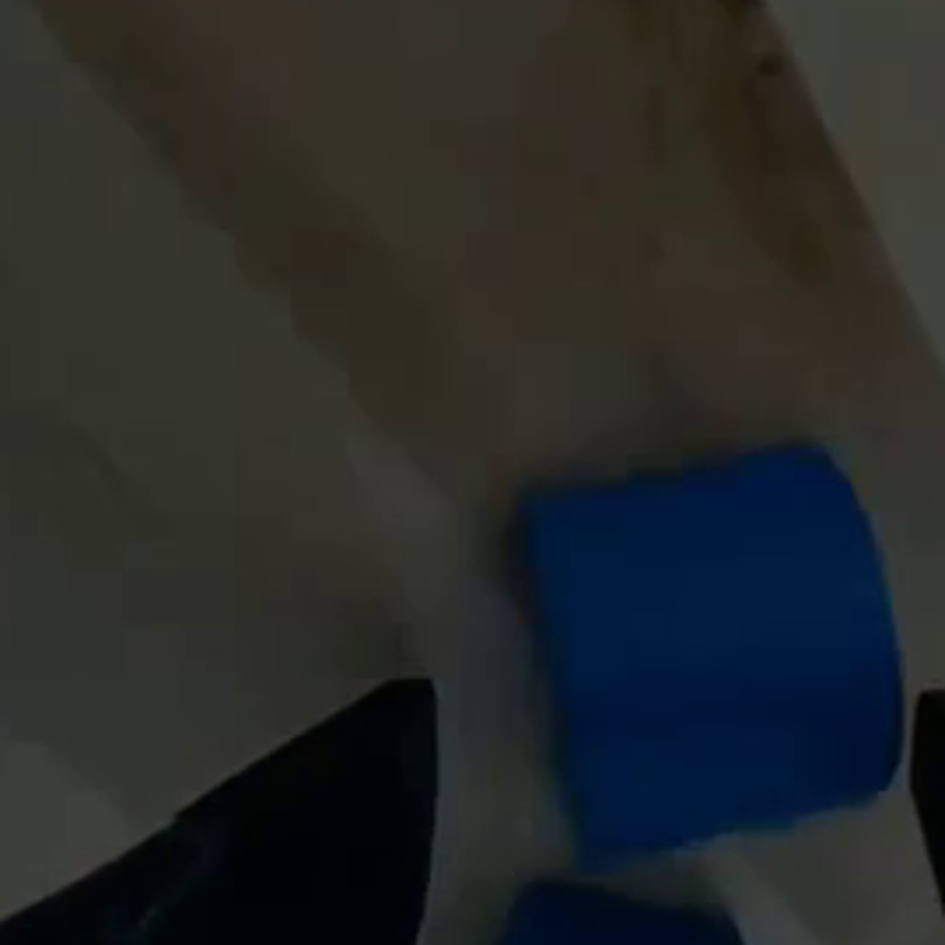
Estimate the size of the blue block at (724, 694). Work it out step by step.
Actual size ≈ 3.5 cm
Opposite edges: (683, 473), (749, 827)
Apparent size = √((749 − 683)² + (827 − 473)²) = 360 px
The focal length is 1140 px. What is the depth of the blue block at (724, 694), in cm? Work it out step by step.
Distance from the camera = focal length × actual size ÷ apparent size = 1140 × 3.5 ÷ 360 = 11.1 cm
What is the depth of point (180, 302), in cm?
9.5
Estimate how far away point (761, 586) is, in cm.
10.3
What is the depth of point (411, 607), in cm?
11.4
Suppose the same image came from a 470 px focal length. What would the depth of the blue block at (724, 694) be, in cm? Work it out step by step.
Distance from the camera = focal length × actual size ÷ apparent size = 470 × 3.5 ÷ 360 = 4.6 cm
